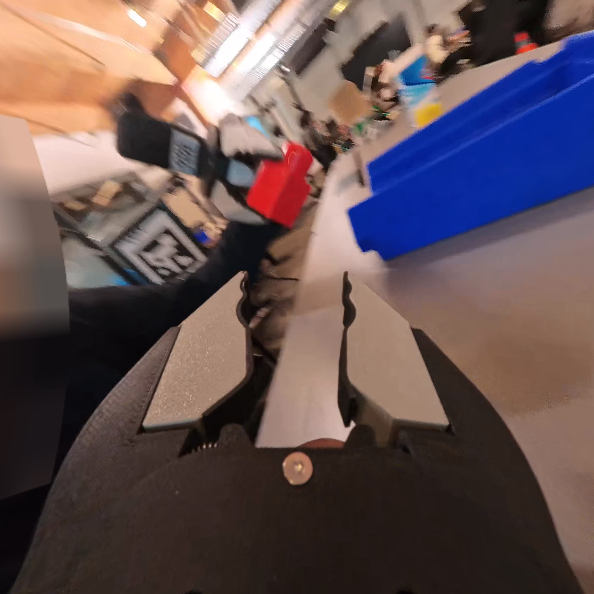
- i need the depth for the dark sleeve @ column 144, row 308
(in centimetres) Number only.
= 43.6
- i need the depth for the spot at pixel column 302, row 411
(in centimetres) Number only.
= 26.1
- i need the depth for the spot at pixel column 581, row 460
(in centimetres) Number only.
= 12.7
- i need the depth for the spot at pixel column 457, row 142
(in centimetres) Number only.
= 41.0
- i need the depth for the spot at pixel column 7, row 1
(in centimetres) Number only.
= 224.6
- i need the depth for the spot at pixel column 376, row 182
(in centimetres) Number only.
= 48.6
